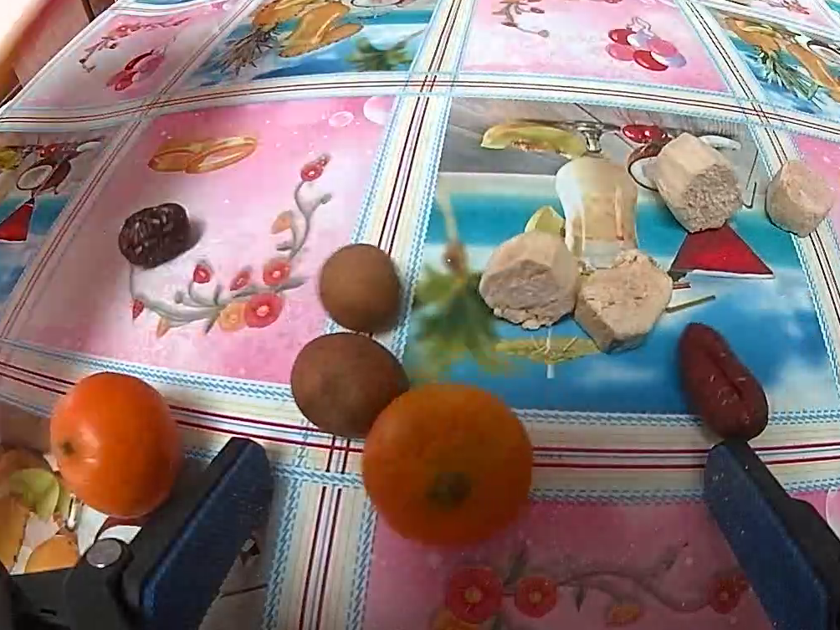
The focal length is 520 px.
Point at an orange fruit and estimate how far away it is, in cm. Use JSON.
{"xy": [447, 460], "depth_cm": 8.8}
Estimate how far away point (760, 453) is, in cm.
11.2
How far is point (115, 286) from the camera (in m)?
0.14
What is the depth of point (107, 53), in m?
0.25
